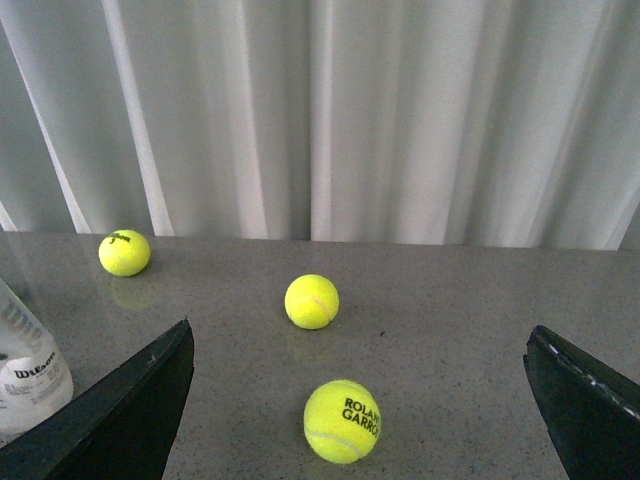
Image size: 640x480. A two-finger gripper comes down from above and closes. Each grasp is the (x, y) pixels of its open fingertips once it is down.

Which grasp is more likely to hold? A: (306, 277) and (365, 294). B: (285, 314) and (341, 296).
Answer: B

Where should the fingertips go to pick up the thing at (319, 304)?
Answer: [[281, 294], [344, 312]]

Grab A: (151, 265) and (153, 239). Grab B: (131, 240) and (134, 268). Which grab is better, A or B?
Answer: B

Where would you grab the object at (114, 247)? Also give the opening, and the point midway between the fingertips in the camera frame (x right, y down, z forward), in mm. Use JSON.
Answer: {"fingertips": [[94, 263], [150, 241]], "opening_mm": 87, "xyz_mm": [-296, 11, 596]}

